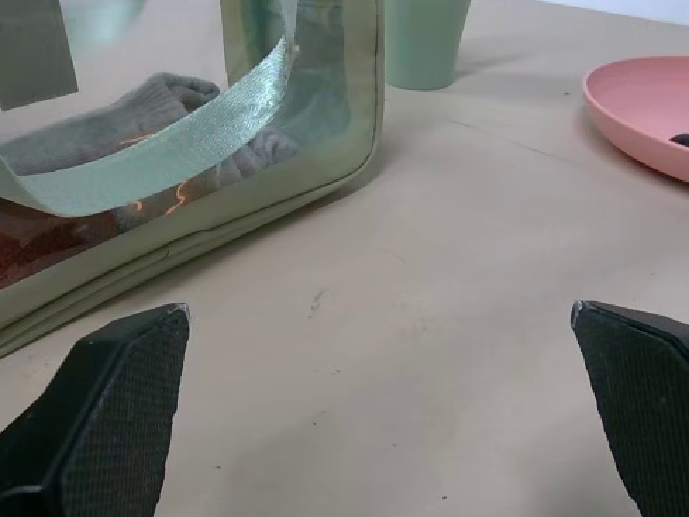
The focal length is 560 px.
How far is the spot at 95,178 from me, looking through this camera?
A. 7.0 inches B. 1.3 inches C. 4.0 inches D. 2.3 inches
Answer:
A
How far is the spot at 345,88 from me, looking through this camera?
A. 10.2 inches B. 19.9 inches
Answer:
A
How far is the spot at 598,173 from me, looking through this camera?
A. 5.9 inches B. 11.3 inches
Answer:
B
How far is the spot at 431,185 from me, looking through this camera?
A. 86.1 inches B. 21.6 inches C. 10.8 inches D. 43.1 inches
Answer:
C
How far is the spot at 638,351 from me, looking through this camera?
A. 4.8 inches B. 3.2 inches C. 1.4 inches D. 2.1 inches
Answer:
B
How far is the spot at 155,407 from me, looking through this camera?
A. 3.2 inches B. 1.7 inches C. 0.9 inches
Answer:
A
